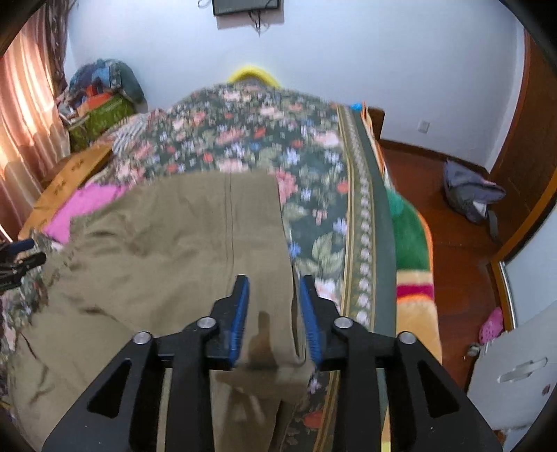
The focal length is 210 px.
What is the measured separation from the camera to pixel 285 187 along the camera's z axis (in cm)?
28.4

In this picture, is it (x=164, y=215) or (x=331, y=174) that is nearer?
(x=164, y=215)

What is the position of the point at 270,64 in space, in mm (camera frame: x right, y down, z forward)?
(-12, -1043, 1056)

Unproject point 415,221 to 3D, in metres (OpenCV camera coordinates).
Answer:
(0.216, -0.014, 0.272)

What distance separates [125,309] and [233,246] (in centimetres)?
13.2

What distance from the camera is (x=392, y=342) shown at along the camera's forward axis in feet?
0.215

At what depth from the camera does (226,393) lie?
0.442ft

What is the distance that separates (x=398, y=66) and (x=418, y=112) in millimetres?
368

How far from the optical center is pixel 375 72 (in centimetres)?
96.3

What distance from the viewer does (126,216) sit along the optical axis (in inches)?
10.27

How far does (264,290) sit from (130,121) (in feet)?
3.872

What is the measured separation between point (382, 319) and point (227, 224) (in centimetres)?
20.0

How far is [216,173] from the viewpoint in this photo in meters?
0.276

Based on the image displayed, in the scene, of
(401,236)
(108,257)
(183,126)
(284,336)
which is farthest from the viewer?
(183,126)

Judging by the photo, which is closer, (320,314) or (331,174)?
(320,314)

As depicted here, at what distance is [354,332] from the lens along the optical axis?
0.228 ft

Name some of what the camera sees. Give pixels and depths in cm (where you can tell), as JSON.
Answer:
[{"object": "floral-covered bed", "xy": [313, 215], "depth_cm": 26.7}, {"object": "pale blue wall", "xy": [348, 52]}]

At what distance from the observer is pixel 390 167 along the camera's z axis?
1238 mm
